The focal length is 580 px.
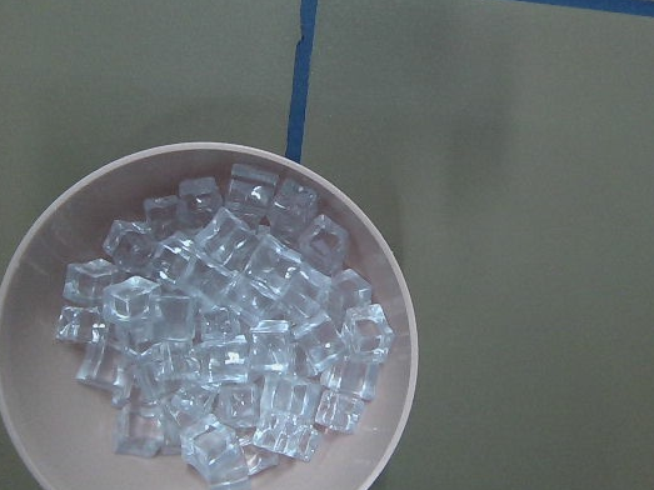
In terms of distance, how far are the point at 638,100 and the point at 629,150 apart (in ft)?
0.105

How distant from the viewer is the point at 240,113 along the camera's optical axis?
14.24 inches

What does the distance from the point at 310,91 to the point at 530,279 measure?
0.185 meters

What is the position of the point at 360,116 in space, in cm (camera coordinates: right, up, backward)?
(2.1, 8.1, -36.3)

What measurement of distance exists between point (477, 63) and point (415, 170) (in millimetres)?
78

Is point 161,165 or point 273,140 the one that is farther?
point 273,140

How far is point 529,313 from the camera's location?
1.224 ft

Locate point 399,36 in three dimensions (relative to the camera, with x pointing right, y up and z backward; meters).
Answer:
(0.045, 0.131, -0.359)

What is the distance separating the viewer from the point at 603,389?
377 millimetres

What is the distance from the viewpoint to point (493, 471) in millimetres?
380

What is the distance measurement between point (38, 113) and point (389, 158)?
22.1 centimetres

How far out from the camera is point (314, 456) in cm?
32.7

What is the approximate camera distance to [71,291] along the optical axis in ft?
1.037

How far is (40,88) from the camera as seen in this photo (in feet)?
1.178

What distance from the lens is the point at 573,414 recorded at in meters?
0.378

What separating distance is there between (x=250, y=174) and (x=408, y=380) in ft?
0.421

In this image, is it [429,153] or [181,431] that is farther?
[429,153]

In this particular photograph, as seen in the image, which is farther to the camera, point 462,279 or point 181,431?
point 462,279

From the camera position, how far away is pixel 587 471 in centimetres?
38.1

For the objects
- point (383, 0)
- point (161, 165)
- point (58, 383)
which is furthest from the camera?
point (383, 0)

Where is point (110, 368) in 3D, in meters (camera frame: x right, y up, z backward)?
(-0.122, -0.069, -0.328)

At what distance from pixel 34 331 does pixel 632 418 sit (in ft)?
1.201

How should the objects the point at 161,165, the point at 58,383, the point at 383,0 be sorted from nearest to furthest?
the point at 161,165
the point at 58,383
the point at 383,0
